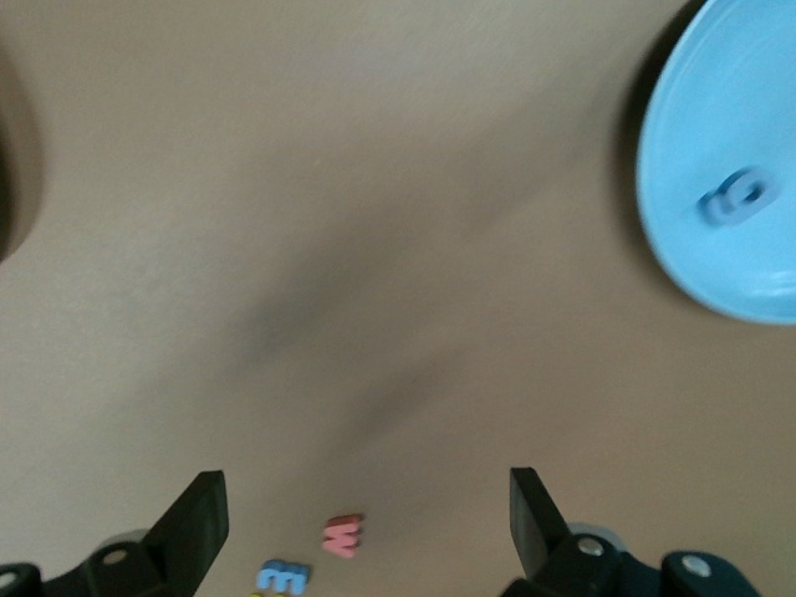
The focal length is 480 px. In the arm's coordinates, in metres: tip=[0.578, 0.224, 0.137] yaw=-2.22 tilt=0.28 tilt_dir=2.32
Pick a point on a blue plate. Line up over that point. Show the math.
Blue plate: at (717, 143)
Where the gripper would land: (391, 310)
Offset right in the picture: about 0.173 m
Offset up in the picture: about 0.096 m
Picture right, in the arm's axes = (cos(yaw), sin(yaw)) = (cos(-2.22), sin(-2.22)) = (-0.605, -0.797)
Picture up, in the arm's axes = (-sin(yaw), cos(yaw)) = (0.797, -0.605)
Move = offset right * picture right + offset up * picture up = 0.173 * (-0.605, -0.797) + 0.096 * (0.797, -0.605) = (-0.028, -0.196) m
Goal = tip + move = (0.578, 0.224) + (-0.028, -0.196) = (0.550, 0.028) m
Distance to move = sqrt((-0.028)^2 + (-0.196)^2) = 0.198 m
Lined up before the move (within 0.02 m)? 0.198 >= 0.02, so no
